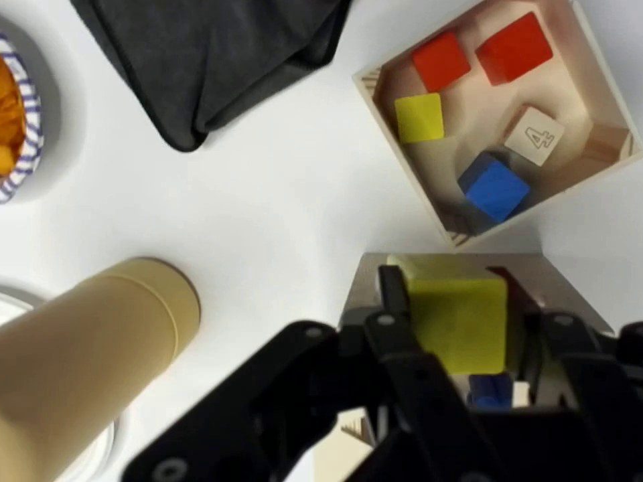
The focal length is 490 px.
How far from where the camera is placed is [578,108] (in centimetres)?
33.8

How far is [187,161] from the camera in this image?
39.5 cm

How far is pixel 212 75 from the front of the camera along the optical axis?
330 mm

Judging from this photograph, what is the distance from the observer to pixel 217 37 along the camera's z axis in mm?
322

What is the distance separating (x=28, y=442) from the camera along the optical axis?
24.1 cm

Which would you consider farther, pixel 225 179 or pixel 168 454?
pixel 225 179

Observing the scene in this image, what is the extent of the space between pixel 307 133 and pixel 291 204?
0.057m

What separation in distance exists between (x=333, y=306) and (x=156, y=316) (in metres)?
0.136

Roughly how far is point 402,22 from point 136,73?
0.608ft

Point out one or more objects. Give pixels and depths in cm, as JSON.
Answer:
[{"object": "yellow block", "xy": [458, 325], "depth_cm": 14.5}]

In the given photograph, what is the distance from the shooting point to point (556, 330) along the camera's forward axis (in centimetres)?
11.8

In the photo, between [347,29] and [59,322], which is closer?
[59,322]

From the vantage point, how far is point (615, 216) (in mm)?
352

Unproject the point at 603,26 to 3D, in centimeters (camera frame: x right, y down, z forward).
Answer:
(19.1, -14.5, 32.2)

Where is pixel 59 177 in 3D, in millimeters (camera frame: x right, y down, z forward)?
(-214, -52, 417)

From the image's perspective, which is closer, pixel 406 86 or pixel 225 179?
pixel 406 86

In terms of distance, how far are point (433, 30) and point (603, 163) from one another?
5.36 inches

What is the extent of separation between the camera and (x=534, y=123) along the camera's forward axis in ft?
1.048
